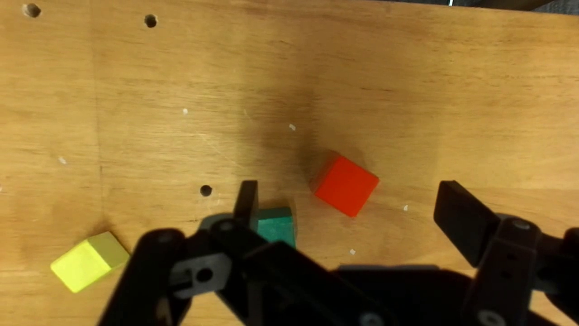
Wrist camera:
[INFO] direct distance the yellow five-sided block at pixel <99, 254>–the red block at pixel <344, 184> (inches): 7.2
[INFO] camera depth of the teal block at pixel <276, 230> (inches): 9.6
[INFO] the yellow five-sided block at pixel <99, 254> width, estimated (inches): 1.1
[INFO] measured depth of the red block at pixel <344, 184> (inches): 9.4
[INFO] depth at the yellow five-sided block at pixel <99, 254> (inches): 9.4
